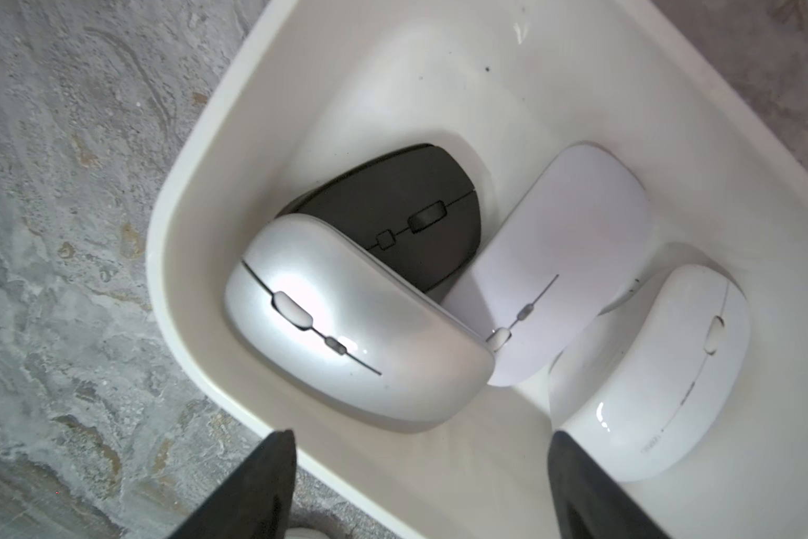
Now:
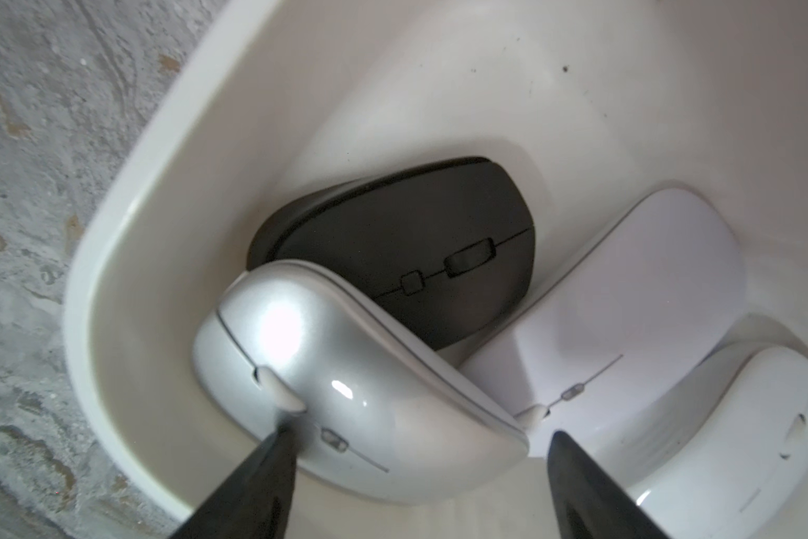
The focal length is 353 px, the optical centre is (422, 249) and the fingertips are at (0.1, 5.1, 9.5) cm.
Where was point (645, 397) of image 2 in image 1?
[588, 313]
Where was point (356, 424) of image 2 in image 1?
[352, 331]
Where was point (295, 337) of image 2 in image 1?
[303, 267]
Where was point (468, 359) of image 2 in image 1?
[442, 300]
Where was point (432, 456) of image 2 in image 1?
[417, 359]
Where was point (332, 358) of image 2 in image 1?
[332, 283]
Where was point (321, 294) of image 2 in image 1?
[321, 235]
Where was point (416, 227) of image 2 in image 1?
[383, 192]
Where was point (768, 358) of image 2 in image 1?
[682, 273]
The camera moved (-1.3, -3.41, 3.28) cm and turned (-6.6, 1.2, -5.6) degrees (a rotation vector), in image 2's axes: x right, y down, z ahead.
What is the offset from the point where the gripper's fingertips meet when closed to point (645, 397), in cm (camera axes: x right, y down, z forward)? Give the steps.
Match in image 1: (588, 313)
Lens distortion: small
Corrected for the turn = (588, 313) rotated by (6.6, -1.2, 5.6) degrees = (572, 286)
Shift in y = 286 − 397 = -111 px
Pixels from centre = 286 − 249 = 37 px
Depth = (focal length × move down − pixels from centre × move ahead) / shift = (353 × (-3.41) − 37 × 3.28) / (-111) = (-1203.73 − 121.36) / (-111) = -1325.09 / (-111) = 11.9 cm
Right of the camera ≈ 7.6 cm
Down from the camera ≈ 4.7 cm
From the fingertips = (right, down, depth) − fingertips = (7.6, 4.7, 11.9) − (0.1, 5.1, 9.5) = (7.5, -0.4, 2.4) cm
Would closing now pinch that exact spot? no
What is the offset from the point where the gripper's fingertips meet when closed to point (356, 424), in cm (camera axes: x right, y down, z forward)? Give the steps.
Match in image 1: (352, 331)
Lens distortion: small
Corrected for the turn = (352, 331) rotated by (6.6, -1.2, 5.6) degrees = (340, 282)
Shift in y = 282 − 424 = -142 px
Pixels from centre = 282 − 249 = 33 px
Depth = (focal length × move down − pixels from centre × move ahead) / shift = (353 × (-3.41) − 33 × 3.28) / (-142) = (-1203.73 − 108.24) / (-142) = -1311.97 / (-142) = 9.2 cm
Right of the camera ≈ -1.7 cm
Down from the camera ≈ 4.3 cm
From the fingertips = (right, down, depth) − fingertips = (-1.7, 4.3, 9.2) − (0.1, 5.1, 9.5) = (-1.8, -0.8, -0.3) cm
Would closing now pinch that exact spot? yes
